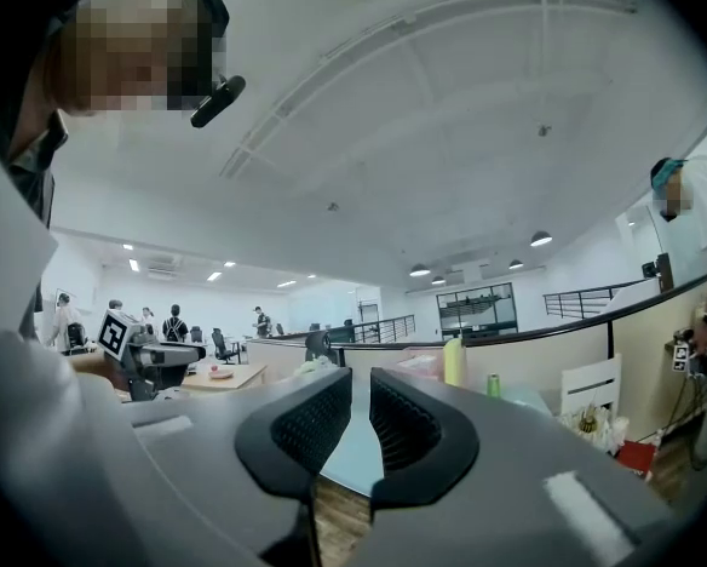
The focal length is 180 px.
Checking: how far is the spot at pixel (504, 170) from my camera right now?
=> 2.52 metres
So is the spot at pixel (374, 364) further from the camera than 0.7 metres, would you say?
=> Yep
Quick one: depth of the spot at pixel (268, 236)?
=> 3.01 metres
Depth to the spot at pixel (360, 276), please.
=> 4.84 metres
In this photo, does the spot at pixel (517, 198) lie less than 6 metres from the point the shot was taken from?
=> Yep
